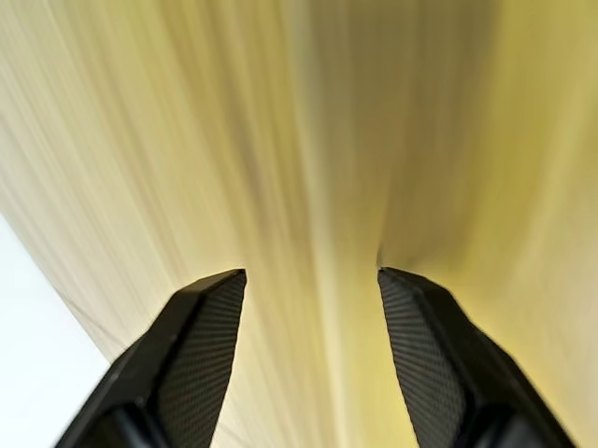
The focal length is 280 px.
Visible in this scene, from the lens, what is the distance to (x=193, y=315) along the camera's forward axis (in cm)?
6.7

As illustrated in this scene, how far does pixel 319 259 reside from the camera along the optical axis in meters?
0.118

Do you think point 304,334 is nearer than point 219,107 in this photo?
No

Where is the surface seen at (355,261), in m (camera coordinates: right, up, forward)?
(0.021, -0.007, 0.111)

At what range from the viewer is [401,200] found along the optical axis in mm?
90

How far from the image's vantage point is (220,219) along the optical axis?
13.1cm

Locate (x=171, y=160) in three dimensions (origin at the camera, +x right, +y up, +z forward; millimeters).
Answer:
(-59, 37, 128)

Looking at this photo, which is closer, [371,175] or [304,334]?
[371,175]

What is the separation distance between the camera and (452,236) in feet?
0.289

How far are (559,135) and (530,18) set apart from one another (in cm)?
2.9

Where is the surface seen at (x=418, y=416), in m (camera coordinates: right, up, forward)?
(0.029, -0.044, 0.071)

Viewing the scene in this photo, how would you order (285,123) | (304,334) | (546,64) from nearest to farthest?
(546,64)
(285,123)
(304,334)

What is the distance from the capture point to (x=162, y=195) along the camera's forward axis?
14.2cm

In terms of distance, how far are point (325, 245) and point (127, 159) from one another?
109 mm

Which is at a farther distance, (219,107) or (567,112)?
(219,107)

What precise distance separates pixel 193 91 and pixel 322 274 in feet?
0.285

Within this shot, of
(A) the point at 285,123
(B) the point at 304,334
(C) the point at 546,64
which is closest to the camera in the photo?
(C) the point at 546,64

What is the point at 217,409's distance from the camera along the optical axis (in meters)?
0.077

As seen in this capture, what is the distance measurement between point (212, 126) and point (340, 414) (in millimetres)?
178

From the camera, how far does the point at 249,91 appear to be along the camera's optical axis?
9.5cm

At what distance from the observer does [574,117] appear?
0.230 ft

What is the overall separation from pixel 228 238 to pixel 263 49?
0.079 meters

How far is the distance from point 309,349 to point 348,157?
108mm
